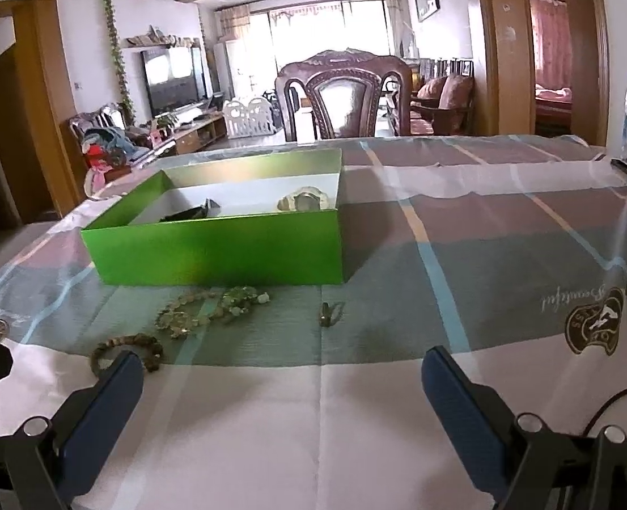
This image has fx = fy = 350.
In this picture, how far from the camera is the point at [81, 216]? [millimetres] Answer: Approximately 579 mm
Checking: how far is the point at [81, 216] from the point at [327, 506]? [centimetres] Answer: Approximately 66.9 cm
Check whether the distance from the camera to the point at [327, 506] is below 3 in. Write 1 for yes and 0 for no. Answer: 0
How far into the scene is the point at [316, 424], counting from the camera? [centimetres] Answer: Approximately 19.7 cm
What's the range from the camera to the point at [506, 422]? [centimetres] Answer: Approximately 7.1 cm
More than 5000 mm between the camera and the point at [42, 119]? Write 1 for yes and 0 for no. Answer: 0
